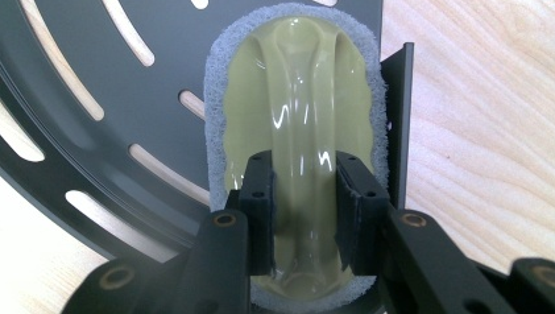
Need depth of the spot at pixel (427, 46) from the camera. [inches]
5.7 in
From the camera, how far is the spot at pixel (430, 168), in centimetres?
15.4 cm
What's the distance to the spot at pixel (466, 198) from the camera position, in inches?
6.1 in
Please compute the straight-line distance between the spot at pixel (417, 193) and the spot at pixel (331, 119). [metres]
0.096 m
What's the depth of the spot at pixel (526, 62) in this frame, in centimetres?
14.6 cm
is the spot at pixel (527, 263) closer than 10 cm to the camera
yes
